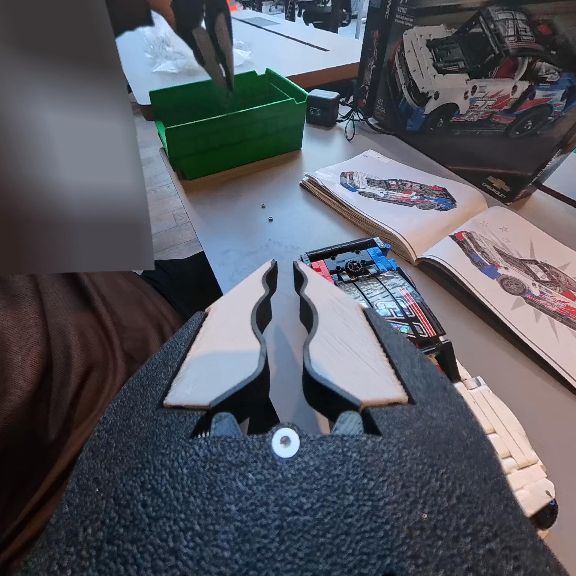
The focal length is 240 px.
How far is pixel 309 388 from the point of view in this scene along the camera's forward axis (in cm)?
7.5

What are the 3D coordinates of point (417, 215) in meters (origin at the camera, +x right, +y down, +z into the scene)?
(0.200, -0.112, 0.373)

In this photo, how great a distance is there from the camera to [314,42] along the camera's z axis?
0.82 metres

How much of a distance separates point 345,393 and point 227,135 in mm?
520

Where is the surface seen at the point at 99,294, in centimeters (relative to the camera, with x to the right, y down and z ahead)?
(-21.9, 0.7, 28.1)

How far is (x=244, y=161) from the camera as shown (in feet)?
1.69

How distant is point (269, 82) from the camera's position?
1.930 feet

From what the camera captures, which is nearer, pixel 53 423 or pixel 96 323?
pixel 53 423

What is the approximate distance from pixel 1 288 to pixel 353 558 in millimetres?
321

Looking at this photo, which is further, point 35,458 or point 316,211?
point 316,211

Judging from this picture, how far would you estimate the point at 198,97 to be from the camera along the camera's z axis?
55.5 centimetres

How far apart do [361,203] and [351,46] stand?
73.7 centimetres

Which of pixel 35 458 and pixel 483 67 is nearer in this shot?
pixel 35 458

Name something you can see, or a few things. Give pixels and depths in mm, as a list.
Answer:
- part-built lego car (383, 299): 237 mm

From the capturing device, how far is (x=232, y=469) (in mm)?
47

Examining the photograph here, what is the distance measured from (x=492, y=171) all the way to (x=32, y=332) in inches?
25.69

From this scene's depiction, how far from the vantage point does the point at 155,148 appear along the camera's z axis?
208.0cm

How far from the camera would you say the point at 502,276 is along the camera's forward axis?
0.31 metres
